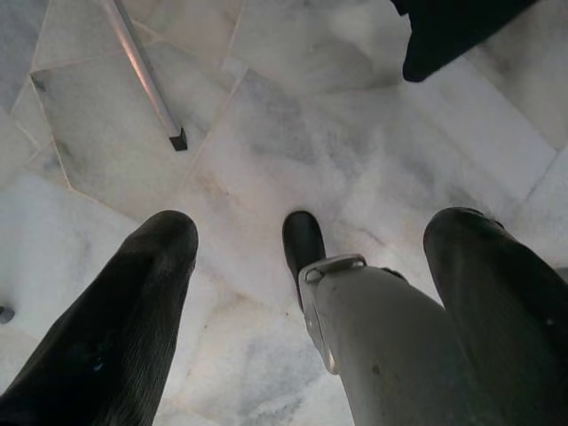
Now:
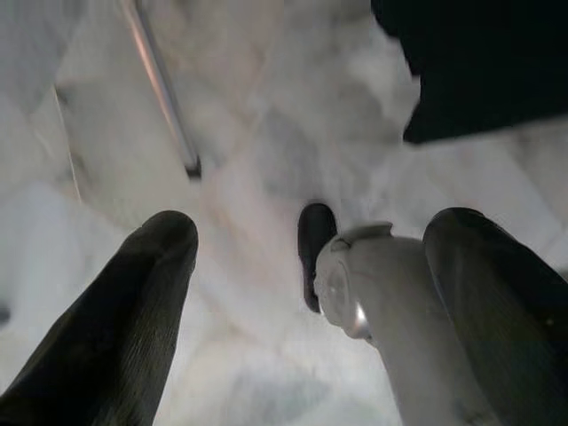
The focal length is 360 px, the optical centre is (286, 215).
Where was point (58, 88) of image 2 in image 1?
[33, 77]
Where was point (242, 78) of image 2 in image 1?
[216, 43]
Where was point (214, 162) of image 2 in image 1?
[198, 130]
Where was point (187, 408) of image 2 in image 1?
[203, 385]
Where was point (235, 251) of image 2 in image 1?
[231, 218]
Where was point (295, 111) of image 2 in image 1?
[273, 69]
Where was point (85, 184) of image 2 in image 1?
[73, 169]
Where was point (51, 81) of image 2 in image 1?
[26, 71]
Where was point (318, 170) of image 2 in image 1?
[303, 126]
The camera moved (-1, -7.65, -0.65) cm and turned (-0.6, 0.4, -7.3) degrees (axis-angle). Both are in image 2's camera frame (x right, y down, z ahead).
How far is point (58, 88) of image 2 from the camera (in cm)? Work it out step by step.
Same point in image 1: (33, 77)
Lens distortion: small
With the camera's turn undone = (33, 77) rotated by (0.6, -0.4, 7.3) degrees = (48, 40)
Disparity in y = 40 - 88 = -48 px
Pixels from centre = 40 - 215 = -175 px
Depth = (focal length × move down - pixels from centre × move ahead) / disparity = (360 × (-7.65) - (-175) × (-0.65)) / (-48) = (-2754 - 113.75) / (-48) = -2867.75 / (-48) = 59.7 cm
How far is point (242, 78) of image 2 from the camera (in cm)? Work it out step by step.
Same point in image 1: (216, 43)
Lens distortion: small
With the camera's turn undone = (216, 43) rotated by (0.6, -0.4, 7.3) degrees = (236, 30)
Disparity in y = 30 - 78 = -48 px
Pixels from centre = 30 - 215 = -185 px
Depth = (focal length × move down - pixels from centre × move ahead) / disparity = (360 × (-7.65) - (-185) × (-0.65)) / (-48) = (-2754 - 120.25) / (-48) = -2874.25 / (-48) = 59.9 cm
